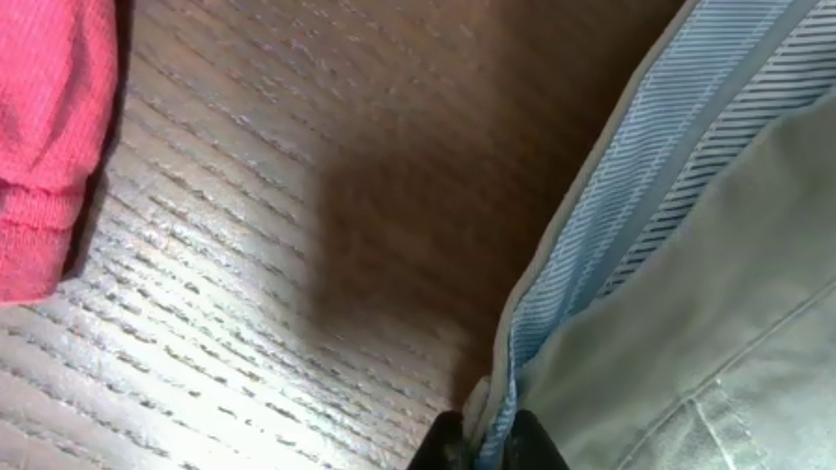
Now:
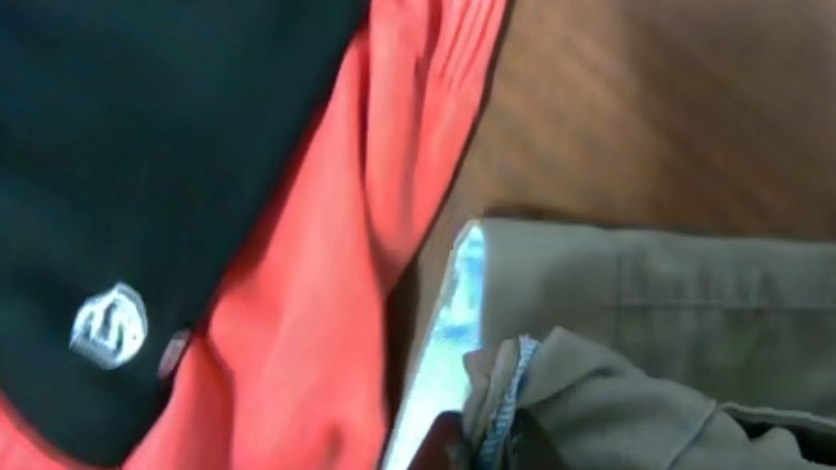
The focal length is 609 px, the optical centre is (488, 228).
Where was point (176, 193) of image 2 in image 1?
out of view
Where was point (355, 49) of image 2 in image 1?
out of view
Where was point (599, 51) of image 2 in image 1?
out of view
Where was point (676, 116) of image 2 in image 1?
out of view
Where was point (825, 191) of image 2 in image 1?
out of view
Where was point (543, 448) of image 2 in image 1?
on the gripper
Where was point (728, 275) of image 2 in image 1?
out of view
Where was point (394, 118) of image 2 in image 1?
out of view
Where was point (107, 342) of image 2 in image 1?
out of view
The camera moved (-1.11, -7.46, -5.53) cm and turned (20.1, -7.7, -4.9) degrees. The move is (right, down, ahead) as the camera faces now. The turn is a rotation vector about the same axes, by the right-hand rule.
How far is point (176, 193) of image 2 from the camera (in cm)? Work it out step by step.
In image 1: out of view, so can't triangulate
Depth by eye ≈ 15.6 cm
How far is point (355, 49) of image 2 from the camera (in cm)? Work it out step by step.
In image 1: out of view, so can't triangulate
Depth by eye ≈ 16.6 cm
